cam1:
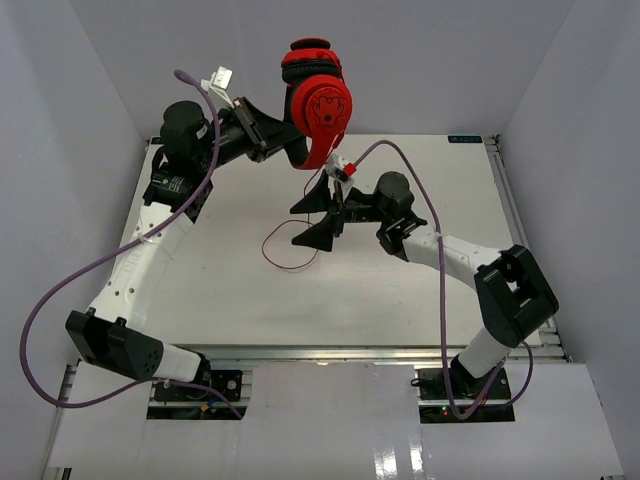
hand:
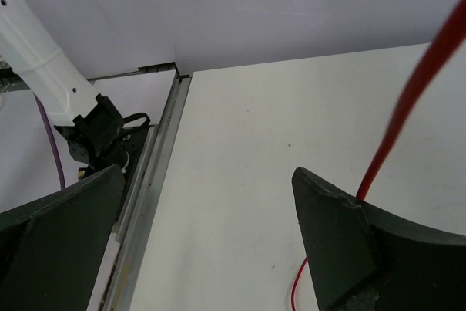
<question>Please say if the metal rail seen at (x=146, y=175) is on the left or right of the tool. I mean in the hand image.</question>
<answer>Left.</answer>
